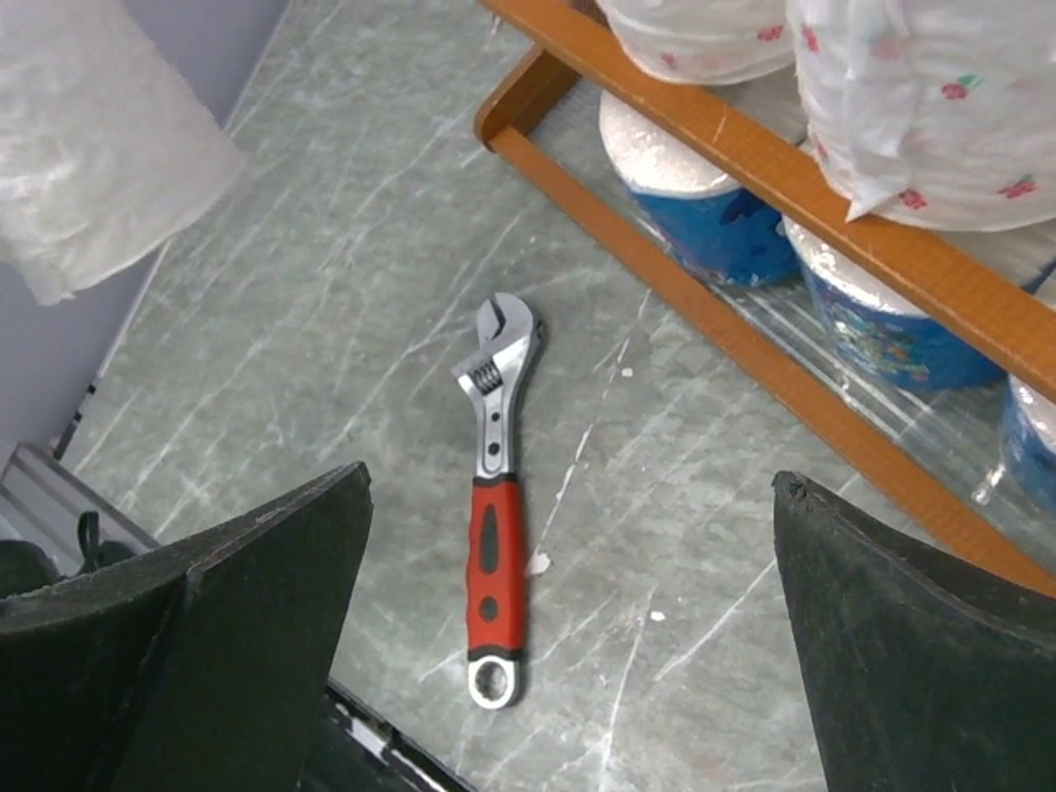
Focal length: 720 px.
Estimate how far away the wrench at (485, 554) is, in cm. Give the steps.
Real size ≈ 25.4 cm
Edge pixels: (478, 703), (500, 293)
Size in pixels = √((500 - 478)² + (703 - 293)²) = 411 px
Distance = focal length · real size / size in pixels = 720 · 25.4 / 411 = 44.5 cm
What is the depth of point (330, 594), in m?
0.128
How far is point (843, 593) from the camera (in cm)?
10.4
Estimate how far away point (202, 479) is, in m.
0.574
